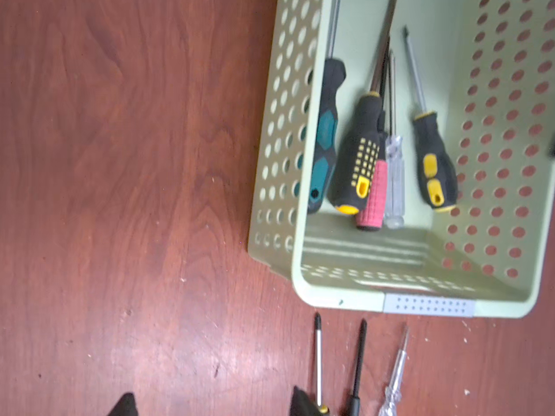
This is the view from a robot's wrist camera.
Could you tell me how far apart point column 216, row 89 and point column 240, row 57 really are? Answer: 3.1 cm
Which is closest to the camera between point column 130, row 387 and point column 341, row 51? Answer: point column 130, row 387
Identify the one closer to the camera: point column 240, row 57 or point column 496, row 109. Answer: point column 240, row 57
